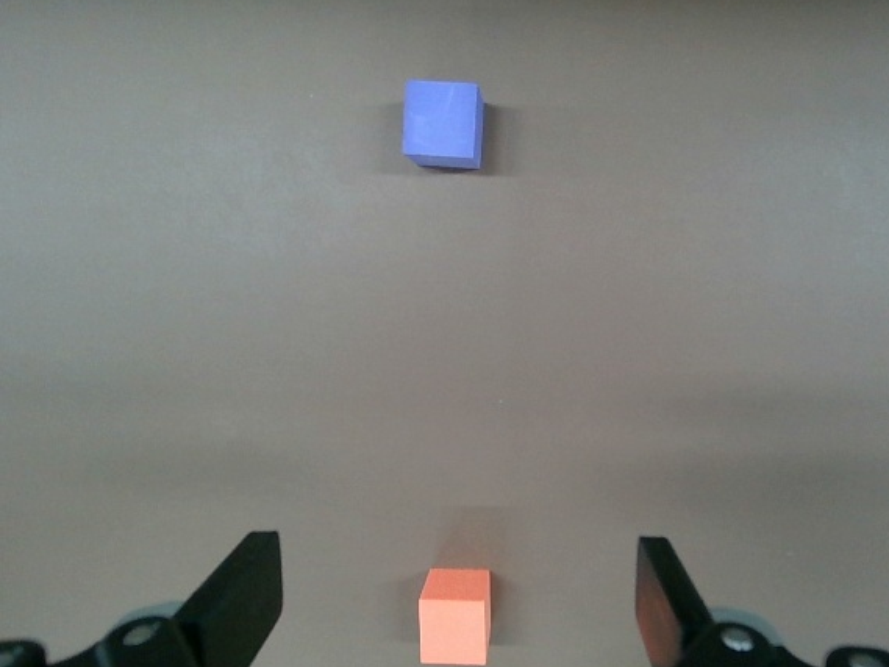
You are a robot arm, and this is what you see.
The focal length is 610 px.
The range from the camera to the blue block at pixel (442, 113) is 49.1 cm.
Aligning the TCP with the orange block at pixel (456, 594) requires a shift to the left.
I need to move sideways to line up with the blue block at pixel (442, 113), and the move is 3.5 cm to the left.
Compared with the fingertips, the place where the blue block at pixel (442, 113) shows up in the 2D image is higher.
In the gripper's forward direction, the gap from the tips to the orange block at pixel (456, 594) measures 37.4 cm.
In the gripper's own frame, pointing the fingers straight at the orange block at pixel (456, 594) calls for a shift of 2.9 cm to the left and 23.4 cm down.
